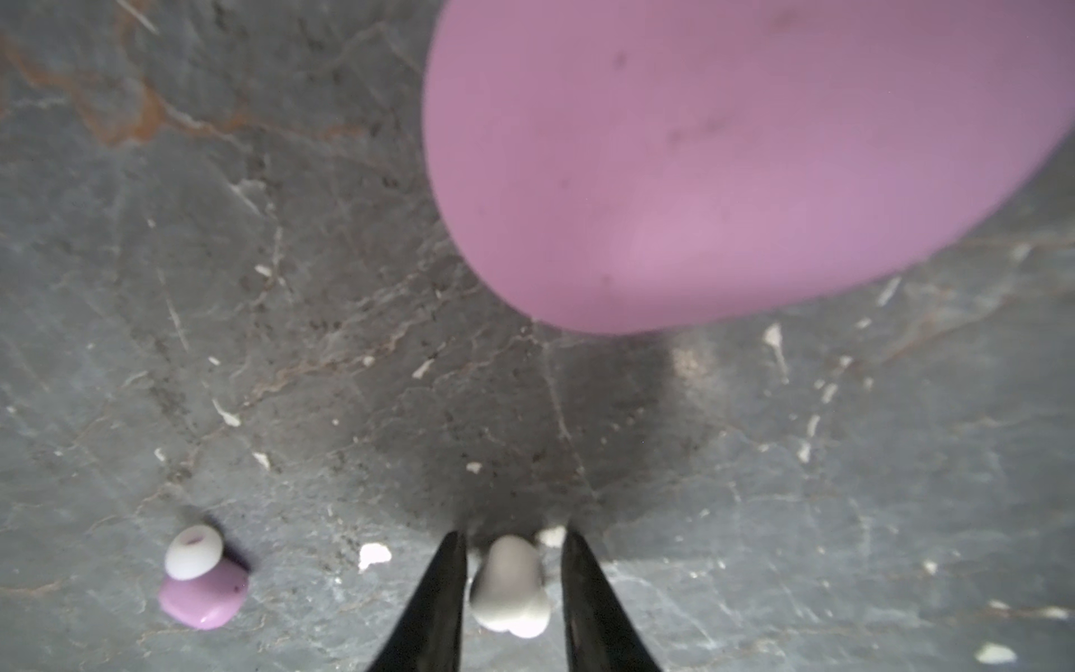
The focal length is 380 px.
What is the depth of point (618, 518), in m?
0.09
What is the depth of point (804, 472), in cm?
7.8
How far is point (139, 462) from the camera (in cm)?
10.3
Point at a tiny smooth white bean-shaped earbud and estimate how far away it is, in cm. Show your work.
Location: (196, 551)
Endpoints: (177, 535), (208, 571)
Apparent span = sqrt((208 - 177)^2 + (571 - 535)^2) = 48 px
Real span: about 1.3 cm
Distance from the camera = focal length * real span / apparent span = 380 * 1.3 / 48 = 10.3 cm
